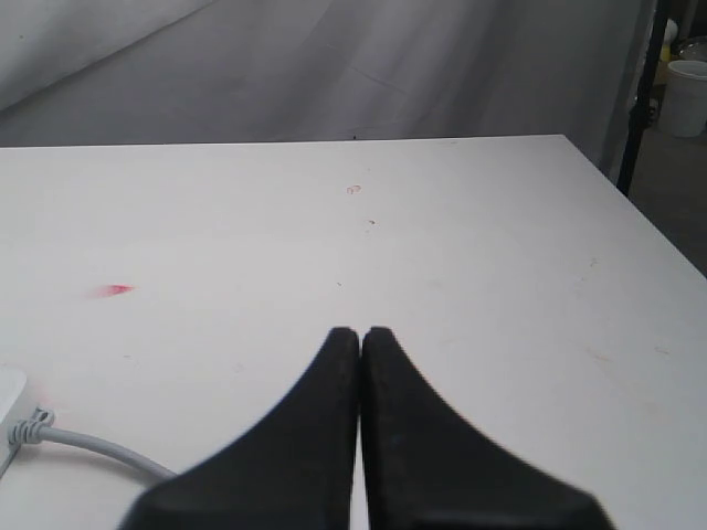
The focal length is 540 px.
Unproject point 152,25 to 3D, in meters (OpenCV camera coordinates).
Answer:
(-0.311, -0.338, 0.857)

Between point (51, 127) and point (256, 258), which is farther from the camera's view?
point (51, 127)

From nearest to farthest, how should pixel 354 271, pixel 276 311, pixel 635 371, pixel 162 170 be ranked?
pixel 635 371 → pixel 276 311 → pixel 354 271 → pixel 162 170

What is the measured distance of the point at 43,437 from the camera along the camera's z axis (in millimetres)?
299

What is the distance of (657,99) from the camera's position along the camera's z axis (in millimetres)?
2676

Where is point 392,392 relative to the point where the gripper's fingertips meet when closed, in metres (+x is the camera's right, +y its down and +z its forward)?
(0.005, -0.010, -0.033)

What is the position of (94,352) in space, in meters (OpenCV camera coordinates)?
(-0.173, 0.074, 0.369)

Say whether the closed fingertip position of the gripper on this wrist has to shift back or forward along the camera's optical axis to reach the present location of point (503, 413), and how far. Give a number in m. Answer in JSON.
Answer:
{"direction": "forward", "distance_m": 0.210}

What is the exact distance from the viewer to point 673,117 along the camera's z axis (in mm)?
2574

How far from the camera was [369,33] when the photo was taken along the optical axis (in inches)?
35.23

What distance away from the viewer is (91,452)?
30.5 cm

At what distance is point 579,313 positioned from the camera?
1.339 ft

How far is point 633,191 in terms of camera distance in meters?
2.12

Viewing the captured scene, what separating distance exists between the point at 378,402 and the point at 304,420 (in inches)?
0.52

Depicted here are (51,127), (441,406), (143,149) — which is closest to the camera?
(441,406)

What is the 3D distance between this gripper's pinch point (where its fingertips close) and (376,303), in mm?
296

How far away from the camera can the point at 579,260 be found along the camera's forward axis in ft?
1.53

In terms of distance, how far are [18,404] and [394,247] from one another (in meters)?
0.30

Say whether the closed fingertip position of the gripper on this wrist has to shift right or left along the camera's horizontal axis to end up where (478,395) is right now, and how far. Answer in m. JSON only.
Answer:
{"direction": "right", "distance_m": 0.077}

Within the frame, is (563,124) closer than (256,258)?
No

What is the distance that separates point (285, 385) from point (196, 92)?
27.77 inches

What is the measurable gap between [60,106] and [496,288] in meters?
0.81

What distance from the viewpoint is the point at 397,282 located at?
43.8cm

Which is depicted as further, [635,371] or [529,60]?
[529,60]

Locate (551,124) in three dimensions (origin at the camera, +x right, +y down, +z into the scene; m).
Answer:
(0.364, -0.216, 0.999)

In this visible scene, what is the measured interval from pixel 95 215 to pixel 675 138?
2743 mm

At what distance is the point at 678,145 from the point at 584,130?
1.86m
